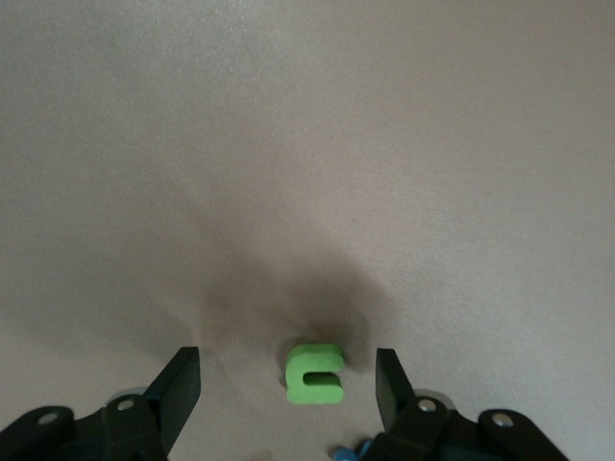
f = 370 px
Compared with the fingertips, the bright green letter at (315, 373) sits off to the side by 0.013 m right.
